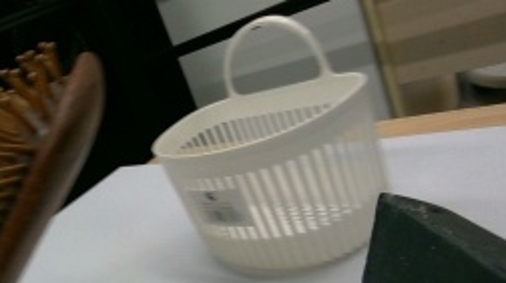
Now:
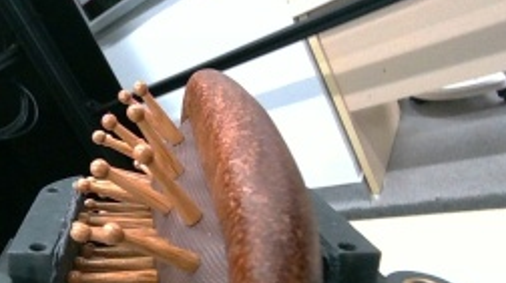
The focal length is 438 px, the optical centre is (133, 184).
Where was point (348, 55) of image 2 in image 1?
[404, 22]
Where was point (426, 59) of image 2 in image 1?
[489, 30]
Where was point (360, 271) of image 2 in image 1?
on the gripper
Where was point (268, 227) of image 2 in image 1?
moved
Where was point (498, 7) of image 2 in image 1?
out of view
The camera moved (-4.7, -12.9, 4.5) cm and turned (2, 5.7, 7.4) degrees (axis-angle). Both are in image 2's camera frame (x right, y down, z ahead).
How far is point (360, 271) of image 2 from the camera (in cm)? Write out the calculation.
Same point in image 1: it moves with the camera, so can't triangulate
Estimated depth ≈ 7.8 cm
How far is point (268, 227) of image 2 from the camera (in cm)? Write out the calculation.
Same point in image 1: it moved, so can't triangulate
Estimated depth ≈ 6.7 cm
